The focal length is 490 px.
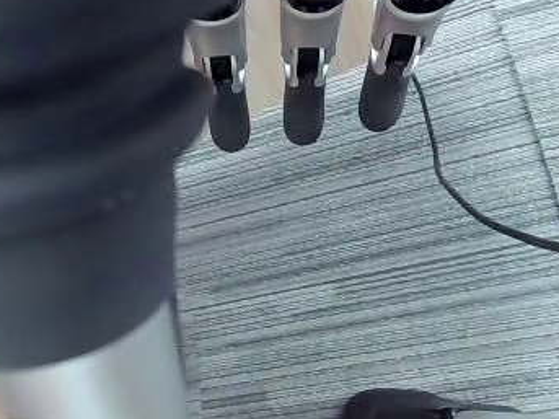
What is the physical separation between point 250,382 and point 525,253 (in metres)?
0.338

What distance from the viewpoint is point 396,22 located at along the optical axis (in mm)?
146

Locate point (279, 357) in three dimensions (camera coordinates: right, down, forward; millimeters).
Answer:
(-1, 176, 569)

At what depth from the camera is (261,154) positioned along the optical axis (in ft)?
2.169

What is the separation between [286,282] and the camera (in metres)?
0.596

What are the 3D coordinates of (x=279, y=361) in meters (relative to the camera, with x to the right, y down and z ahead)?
(-0.001, 0.179, 0.568)

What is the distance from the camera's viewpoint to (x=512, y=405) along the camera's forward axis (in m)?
0.499

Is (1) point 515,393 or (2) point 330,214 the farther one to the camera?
(2) point 330,214

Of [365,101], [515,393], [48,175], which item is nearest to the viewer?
[48,175]

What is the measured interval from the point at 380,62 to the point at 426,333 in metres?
0.434

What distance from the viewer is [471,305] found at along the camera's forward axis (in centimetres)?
53.7

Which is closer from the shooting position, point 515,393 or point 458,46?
point 515,393

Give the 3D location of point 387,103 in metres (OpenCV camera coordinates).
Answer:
(0.039, -0.039, 0.188)

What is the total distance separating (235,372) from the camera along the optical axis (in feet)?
1.891

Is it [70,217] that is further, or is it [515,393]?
[515,393]

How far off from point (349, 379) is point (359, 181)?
0.235 m

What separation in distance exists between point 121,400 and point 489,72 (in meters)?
0.636

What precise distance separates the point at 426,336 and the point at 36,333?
1.730 ft

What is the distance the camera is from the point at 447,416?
48.5cm

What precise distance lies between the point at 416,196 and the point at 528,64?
0.662ft

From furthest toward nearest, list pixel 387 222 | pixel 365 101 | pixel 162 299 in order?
pixel 387 222, pixel 365 101, pixel 162 299

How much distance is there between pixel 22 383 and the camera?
0.221 feet

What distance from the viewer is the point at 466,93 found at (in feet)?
2.014
